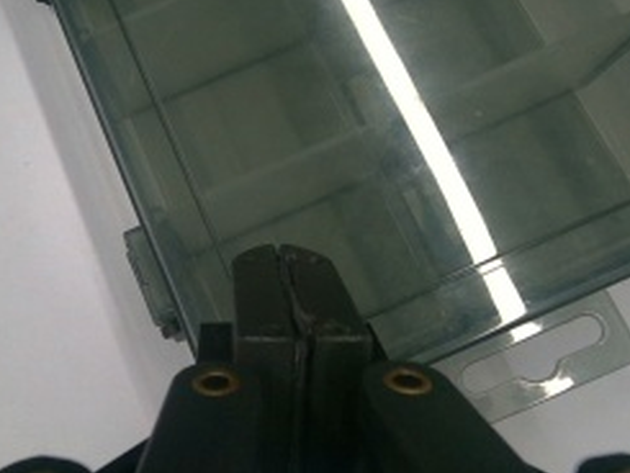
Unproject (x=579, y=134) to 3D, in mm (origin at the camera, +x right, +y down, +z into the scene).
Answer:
(75, -29, 176)

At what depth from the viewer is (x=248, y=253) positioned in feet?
0.35

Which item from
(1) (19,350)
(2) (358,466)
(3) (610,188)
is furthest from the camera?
(3) (610,188)

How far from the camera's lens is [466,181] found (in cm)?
17.0

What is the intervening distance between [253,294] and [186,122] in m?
0.10

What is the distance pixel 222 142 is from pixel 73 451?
0.324ft

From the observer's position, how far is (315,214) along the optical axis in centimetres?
16.4

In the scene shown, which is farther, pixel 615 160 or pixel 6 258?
pixel 615 160

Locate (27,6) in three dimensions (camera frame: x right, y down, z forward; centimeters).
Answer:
(-9.4, -7.6, 17.3)

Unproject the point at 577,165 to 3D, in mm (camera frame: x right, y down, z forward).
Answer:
(74, -20, 174)

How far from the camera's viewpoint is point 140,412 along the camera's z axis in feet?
0.49

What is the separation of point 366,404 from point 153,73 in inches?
5.32

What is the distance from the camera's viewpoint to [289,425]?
7.8cm

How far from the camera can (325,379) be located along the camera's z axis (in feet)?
0.26

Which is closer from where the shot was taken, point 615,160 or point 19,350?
point 19,350

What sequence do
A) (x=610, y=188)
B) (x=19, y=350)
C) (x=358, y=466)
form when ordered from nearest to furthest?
(x=358, y=466)
(x=19, y=350)
(x=610, y=188)

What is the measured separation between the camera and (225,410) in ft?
0.21

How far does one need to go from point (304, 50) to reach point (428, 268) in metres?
0.08

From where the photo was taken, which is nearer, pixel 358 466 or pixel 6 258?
pixel 358 466

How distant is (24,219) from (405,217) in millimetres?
113

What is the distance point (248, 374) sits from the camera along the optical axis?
72mm

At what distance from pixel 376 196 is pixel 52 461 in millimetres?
124

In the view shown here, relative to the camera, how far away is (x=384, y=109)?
6.82 inches
